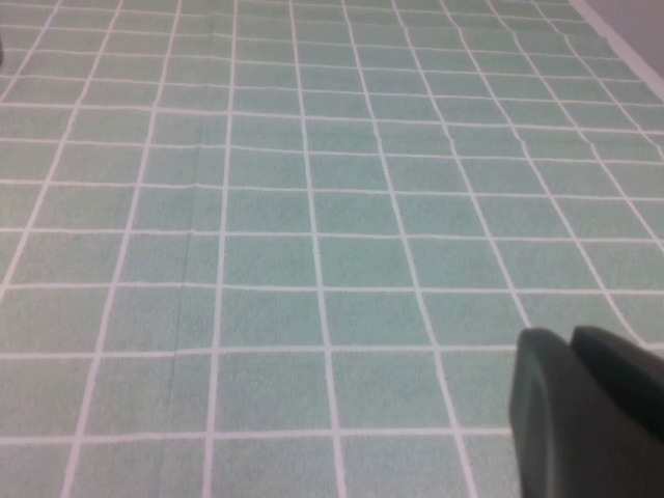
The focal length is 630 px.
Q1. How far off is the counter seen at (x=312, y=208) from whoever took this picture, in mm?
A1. 345 mm

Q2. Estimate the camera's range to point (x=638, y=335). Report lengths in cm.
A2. 29.4 cm

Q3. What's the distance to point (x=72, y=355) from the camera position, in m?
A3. 0.259 m

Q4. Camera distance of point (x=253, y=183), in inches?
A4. 14.1 in

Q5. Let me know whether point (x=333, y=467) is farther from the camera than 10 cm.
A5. yes

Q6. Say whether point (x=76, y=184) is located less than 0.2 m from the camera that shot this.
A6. no

